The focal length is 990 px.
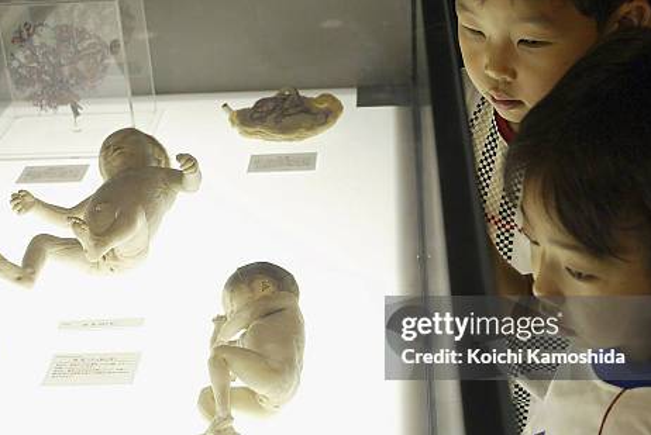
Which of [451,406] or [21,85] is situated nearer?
[451,406]

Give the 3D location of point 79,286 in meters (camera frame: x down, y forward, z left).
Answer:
(0.11, 1.59, 0.40)

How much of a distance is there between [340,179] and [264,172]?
0.15 metres

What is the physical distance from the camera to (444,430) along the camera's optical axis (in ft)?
3.02

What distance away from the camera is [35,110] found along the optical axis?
2054 mm

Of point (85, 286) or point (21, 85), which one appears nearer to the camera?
point (85, 286)

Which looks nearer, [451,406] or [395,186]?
[451,406]

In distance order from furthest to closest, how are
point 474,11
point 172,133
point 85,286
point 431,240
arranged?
1. point 172,133
2. point 85,286
3. point 431,240
4. point 474,11

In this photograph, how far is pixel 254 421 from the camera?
1.29 m

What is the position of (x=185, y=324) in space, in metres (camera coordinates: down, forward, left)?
(0.16, 1.50, 0.21)

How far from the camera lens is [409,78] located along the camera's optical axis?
7.12ft

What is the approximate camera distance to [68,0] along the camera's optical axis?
194 centimetres

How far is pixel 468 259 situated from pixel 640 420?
0.19 meters

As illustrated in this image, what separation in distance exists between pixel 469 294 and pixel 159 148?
1.10m

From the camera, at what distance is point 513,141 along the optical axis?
72cm

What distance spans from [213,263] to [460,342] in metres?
0.96

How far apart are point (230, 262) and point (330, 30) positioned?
2.28ft

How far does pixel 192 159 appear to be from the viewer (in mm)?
1661

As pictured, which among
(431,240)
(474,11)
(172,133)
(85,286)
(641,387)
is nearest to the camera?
(641,387)

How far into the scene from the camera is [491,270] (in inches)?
26.2

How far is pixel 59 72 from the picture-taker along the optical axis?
6.66 feet

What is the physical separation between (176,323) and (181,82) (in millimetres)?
798

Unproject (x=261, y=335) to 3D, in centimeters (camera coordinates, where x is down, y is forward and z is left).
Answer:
(15, 127, 8)
